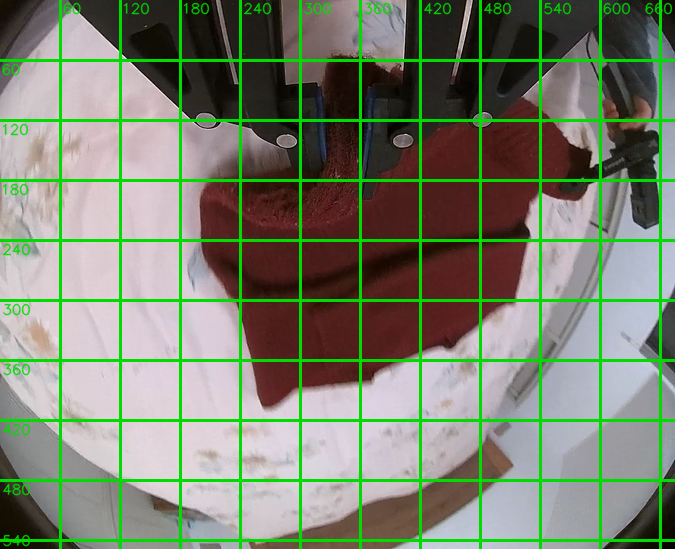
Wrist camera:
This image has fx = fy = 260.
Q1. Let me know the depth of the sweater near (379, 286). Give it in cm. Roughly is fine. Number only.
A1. 30

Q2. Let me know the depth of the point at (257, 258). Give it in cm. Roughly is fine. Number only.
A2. 22

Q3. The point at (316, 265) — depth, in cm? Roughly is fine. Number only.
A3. 25

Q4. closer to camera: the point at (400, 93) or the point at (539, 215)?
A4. point at (400, 93)

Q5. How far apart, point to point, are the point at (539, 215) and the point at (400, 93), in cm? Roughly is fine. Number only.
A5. 51

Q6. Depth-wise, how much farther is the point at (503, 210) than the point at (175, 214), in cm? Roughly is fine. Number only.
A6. 16

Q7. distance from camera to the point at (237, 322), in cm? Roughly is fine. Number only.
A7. 25

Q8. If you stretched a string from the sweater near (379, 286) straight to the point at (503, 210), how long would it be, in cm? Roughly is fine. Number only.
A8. 23

